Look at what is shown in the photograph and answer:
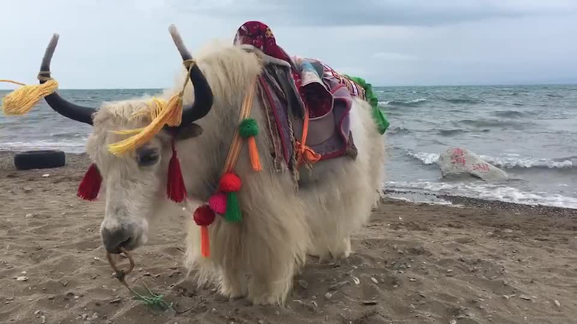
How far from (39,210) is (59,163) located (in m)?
3.37

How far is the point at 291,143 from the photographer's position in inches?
85.4

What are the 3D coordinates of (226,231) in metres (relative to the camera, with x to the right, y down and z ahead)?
(-0.28, 0.31, 2.27)

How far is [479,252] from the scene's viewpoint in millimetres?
3441

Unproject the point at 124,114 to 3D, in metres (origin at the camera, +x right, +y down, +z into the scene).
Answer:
(-0.60, -0.17, 1.85)

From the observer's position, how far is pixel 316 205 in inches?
94.9

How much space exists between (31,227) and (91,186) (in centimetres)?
208

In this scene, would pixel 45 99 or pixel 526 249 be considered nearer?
pixel 45 99

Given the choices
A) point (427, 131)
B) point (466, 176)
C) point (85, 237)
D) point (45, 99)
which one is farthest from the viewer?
point (427, 131)

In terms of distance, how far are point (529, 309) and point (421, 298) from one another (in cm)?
52

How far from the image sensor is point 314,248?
8.98 ft

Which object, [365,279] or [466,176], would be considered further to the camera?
[466,176]

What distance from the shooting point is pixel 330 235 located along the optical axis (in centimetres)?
260

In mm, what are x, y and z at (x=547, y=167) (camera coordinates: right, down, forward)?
(3765, 83, 7348)

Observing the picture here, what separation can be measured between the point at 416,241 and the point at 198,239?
173 cm

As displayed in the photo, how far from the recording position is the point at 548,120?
13.9m

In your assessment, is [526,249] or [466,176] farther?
[466,176]

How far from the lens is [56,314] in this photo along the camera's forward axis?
2.29 meters

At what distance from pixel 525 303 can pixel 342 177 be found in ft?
3.78

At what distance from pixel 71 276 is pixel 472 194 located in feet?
15.7

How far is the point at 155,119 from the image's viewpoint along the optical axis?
180 centimetres

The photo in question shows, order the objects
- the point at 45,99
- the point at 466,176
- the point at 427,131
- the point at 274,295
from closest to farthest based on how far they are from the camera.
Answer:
the point at 45,99
the point at 274,295
the point at 466,176
the point at 427,131

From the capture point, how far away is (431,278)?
113 inches
